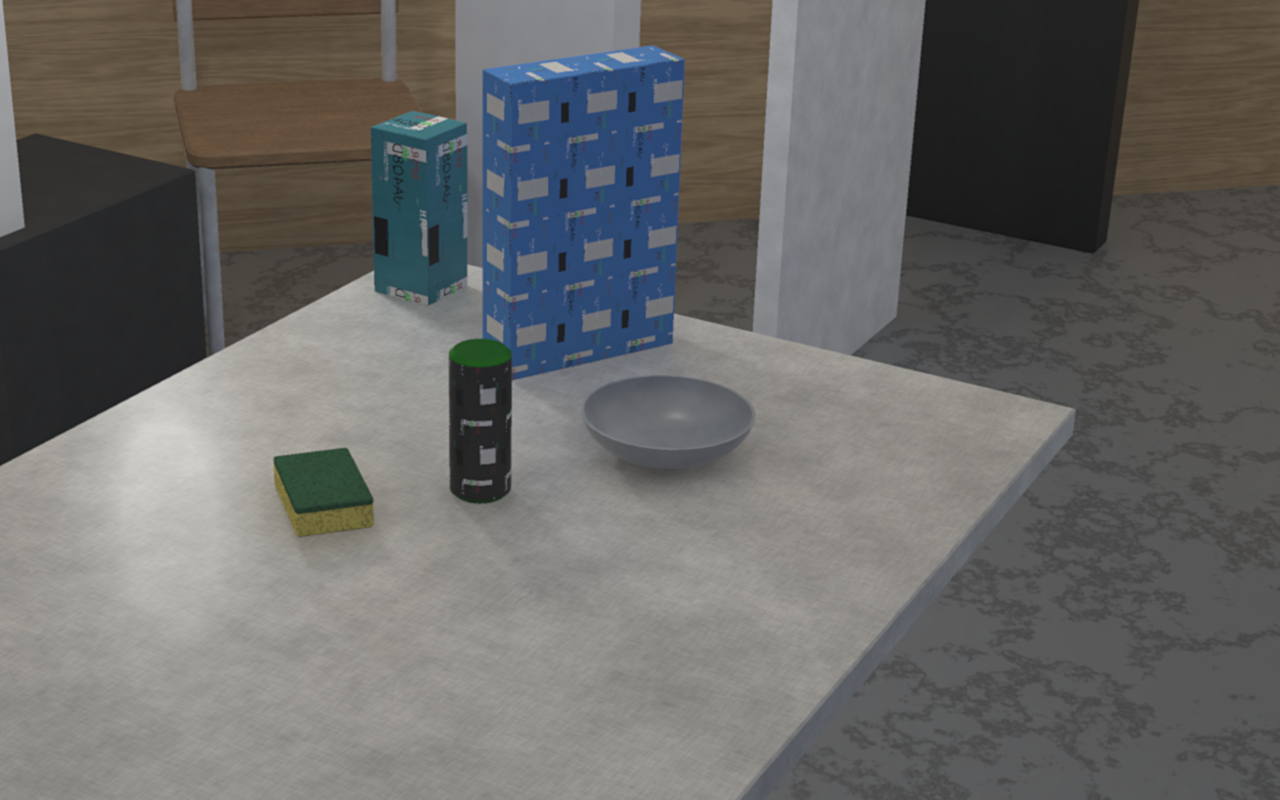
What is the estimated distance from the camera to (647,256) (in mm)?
2023

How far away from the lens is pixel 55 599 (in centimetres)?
159.3

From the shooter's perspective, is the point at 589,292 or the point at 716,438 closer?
the point at 716,438

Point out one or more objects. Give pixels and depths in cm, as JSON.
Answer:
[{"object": "bowl", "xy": [667, 420], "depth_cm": 190.3}]

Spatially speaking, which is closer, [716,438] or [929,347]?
[716,438]

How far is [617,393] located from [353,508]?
30.9 cm

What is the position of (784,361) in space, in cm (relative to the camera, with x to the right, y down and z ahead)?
(14.4, -3.8, 205.3)

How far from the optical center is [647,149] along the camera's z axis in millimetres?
1975

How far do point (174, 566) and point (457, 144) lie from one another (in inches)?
25.57

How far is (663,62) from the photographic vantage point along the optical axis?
1947mm

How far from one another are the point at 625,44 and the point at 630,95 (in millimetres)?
1857

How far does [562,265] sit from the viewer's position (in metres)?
1.971

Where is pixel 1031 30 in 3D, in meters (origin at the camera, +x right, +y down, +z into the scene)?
(0.842, -0.795, 4.437)

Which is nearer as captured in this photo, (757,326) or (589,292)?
(589,292)

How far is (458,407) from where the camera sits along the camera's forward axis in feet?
5.650

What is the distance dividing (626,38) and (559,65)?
6.128ft

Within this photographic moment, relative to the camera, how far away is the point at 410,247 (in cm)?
213.6

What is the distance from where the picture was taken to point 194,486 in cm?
177.0
